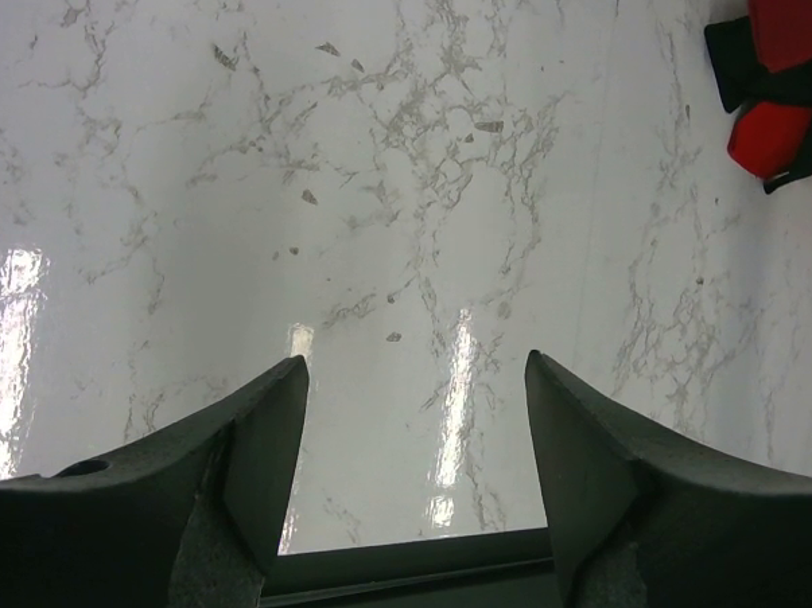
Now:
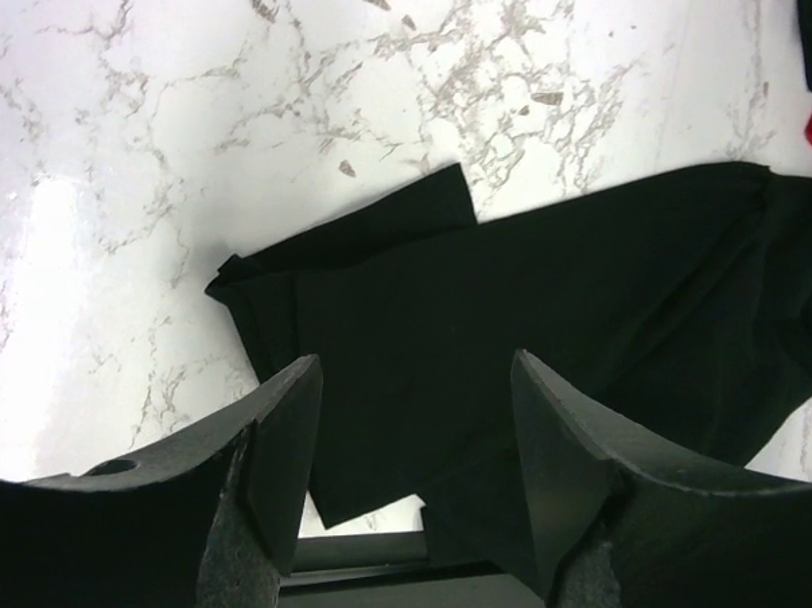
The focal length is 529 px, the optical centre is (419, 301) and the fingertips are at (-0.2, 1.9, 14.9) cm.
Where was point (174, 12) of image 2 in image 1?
[144, 65]
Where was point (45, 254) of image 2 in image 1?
[27, 287]
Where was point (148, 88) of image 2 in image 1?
[122, 131]
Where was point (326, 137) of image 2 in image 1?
[288, 170]
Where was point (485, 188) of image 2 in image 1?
[439, 210]
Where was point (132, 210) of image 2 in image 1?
[110, 242]
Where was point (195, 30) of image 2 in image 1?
[164, 79]
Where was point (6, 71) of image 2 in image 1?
out of view
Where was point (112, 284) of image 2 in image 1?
[92, 312]
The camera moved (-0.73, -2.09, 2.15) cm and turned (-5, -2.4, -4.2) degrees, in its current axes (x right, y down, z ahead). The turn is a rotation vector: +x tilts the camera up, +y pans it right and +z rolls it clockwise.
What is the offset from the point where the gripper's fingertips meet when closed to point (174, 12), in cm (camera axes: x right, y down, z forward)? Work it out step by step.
Match in image 1: (144, 65)
Lens distortion: small
Without the rotation = (144, 65) rotated by (5, 2.4, 4.2) degrees = (180, -7)
Shift in y = -7 - 12 = -19 px
Pixels from centre = -7 - 301 = -308 px
Depth = (focal length · move down - pixels from centre · move ahead) / shift = (529 · (-2.09) - (-308) · 2.15) / (-19) = (-1105.61 - (-662.2)) / (-19) = -443.41 / (-19) = 23.3 cm
Right of the camera ≈ -11.0 cm
Down from the camera ≈ -12.9 cm
Offset = (right, down, depth) - fingertips = (-11.0, -12.9, 23.3) - (-0.2, 1.9, 14.9) = (-10.8, -14.8, 8.4) cm
Between the fingers? no
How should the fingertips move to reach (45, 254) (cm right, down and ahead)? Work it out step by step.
Match in image 1: (27, 287)
Lens distortion: small
Without the rotation = (27, 287) rotated by (5, 2.4, 4.2) degrees = (61, 214)
Shift in y = 214 - 254 = -40 px
Pixels from centre = 214 - 301 = -87 px
Depth = (focal length · move down - pixels from centre · move ahead) / shift = (529 · (-2.09) - (-87) · 2.15) / (-40) = (-1105.61 - (-187.05)) / (-40) = -918.56 / (-40) = 23.0 cm
Right of the camera ≈ -16.5 cm
Down from the camera ≈ -2.0 cm
Offset = (right, down, depth) - fingertips = (-16.5, -2.0, 23.0) - (-0.2, 1.9, 14.9) = (-16.3, -3.9, 8.1) cm
Between the fingers? no
